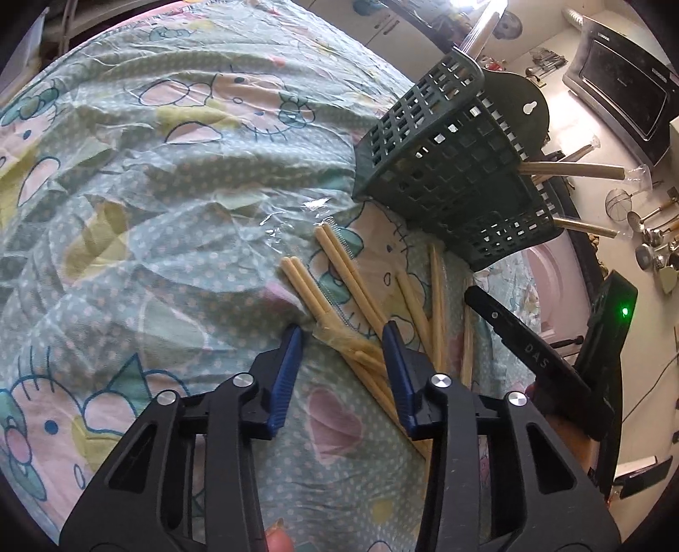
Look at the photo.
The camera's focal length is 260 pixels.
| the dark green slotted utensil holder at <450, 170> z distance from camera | 6.1 inches |
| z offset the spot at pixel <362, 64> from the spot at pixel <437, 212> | 4.7 inches |
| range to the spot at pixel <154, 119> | 4.0 inches |
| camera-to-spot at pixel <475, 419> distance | 2.3 inches |
